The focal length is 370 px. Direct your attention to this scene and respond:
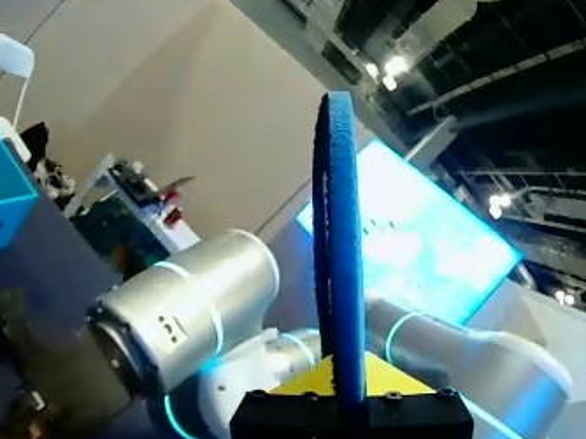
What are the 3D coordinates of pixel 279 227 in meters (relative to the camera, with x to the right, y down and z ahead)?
(-0.080, 0.048, 2.246)

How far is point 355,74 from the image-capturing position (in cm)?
895.0

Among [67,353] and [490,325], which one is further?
[490,325]

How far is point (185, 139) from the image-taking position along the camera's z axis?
2.27m

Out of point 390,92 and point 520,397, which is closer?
point 520,397

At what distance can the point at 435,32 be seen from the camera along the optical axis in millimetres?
6256

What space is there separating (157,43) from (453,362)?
258.3 cm

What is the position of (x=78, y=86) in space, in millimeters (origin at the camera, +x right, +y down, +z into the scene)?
(-1488, -857, 2091)

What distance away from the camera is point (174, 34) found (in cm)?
225.4

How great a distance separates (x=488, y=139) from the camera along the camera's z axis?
7.52m

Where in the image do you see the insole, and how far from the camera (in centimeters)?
(341,239), 8.4 centimeters

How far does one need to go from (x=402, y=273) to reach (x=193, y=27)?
81.38 inches

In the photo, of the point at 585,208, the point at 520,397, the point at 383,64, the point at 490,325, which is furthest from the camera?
the point at 383,64

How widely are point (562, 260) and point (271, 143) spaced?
8496 millimetres

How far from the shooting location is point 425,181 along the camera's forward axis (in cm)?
178.0

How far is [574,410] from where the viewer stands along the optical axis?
40.0 centimetres

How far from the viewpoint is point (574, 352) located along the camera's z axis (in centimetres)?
199.0

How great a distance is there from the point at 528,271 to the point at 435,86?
5.30 m
